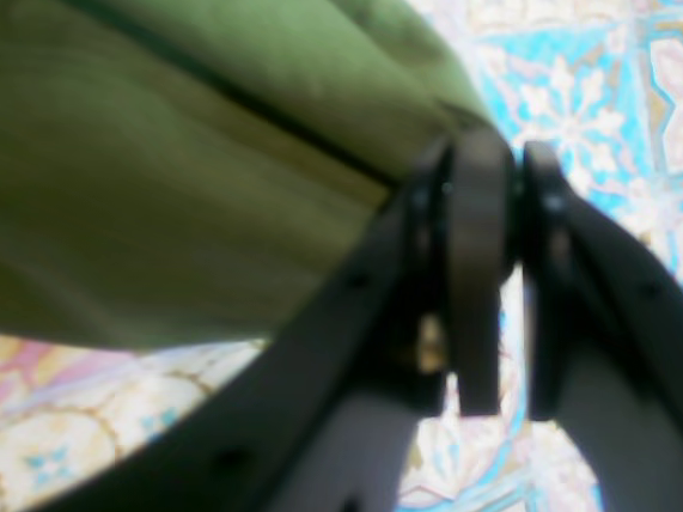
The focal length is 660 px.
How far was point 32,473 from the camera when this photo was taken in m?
0.21

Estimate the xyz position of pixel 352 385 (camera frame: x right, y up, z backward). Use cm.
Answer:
(0.2, -1.4, -7.2)

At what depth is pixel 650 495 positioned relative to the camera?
67 millimetres

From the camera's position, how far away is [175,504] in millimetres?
57

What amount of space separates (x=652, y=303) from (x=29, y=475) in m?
0.19

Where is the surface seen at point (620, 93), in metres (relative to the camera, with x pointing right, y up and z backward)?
(0.127, 0.074, -0.278)

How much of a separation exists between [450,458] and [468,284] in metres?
0.18

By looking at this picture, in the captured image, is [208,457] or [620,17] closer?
[208,457]

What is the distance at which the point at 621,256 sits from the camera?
0.08m

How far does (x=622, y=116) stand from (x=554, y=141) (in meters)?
0.04

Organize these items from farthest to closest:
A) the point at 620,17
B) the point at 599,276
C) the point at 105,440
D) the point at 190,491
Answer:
the point at 620,17, the point at 105,440, the point at 599,276, the point at 190,491

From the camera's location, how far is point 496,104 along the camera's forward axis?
10.11 inches

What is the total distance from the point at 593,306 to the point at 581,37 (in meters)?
0.23

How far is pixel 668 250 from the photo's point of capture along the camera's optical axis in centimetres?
29.0

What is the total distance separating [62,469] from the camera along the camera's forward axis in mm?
213

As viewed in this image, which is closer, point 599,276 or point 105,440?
point 599,276

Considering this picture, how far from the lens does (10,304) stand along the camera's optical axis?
0.19 m

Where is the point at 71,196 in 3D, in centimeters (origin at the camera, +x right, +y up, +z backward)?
(-6.6, 1.5, -18.5)

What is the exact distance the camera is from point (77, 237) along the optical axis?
18.9 centimetres

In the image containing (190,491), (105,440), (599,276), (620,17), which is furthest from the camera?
(620,17)

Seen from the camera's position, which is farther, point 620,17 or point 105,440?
point 620,17

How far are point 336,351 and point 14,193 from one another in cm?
13.7
